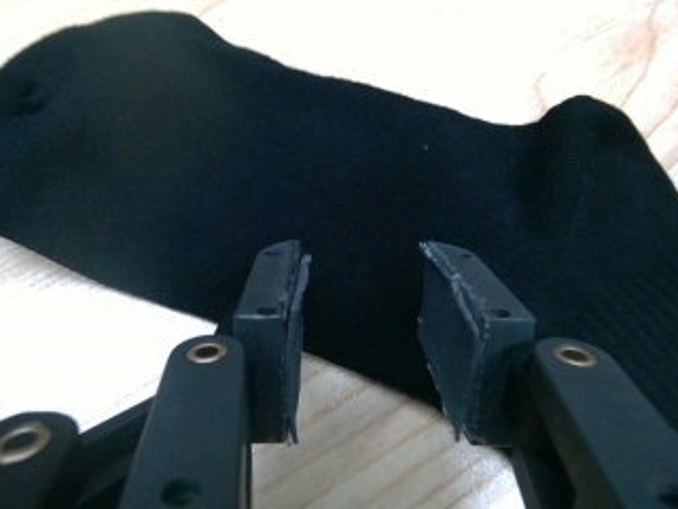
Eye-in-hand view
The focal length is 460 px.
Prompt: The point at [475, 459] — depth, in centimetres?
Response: 10.1 centimetres

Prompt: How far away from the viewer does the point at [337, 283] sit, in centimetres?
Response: 9.9 centimetres

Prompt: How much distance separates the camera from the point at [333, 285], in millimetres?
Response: 99 millimetres

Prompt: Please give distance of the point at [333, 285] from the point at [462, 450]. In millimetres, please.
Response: 46 millimetres

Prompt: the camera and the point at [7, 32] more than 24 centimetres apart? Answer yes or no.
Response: no

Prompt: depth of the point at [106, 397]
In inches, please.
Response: 4.0 inches

